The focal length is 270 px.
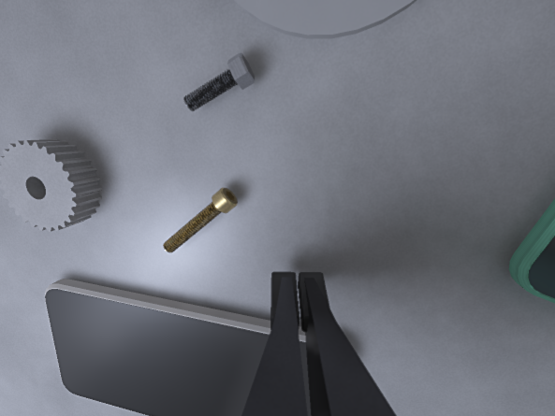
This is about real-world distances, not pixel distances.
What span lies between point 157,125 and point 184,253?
0.057 metres

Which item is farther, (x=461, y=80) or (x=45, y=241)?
(x=45, y=241)

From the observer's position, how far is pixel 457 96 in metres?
0.089

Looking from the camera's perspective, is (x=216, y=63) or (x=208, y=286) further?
(x=208, y=286)

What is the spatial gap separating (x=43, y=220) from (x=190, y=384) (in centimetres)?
10.5

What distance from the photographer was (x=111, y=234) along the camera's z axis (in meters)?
0.128

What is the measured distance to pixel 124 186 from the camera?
4.69 inches

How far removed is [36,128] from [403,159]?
6.18 inches

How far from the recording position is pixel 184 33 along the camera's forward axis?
9.8 cm

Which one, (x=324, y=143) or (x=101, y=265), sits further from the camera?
(x=101, y=265)

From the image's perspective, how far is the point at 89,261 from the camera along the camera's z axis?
0.135m

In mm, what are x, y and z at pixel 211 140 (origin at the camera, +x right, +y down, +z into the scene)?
(-27, -27, 107)

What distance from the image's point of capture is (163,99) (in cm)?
10.6

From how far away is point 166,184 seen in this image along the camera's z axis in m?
0.115

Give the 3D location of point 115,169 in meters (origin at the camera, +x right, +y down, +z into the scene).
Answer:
(-0.072, -0.017, 0.118)

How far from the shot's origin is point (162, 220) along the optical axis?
12.1 cm

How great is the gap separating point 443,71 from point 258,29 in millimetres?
62
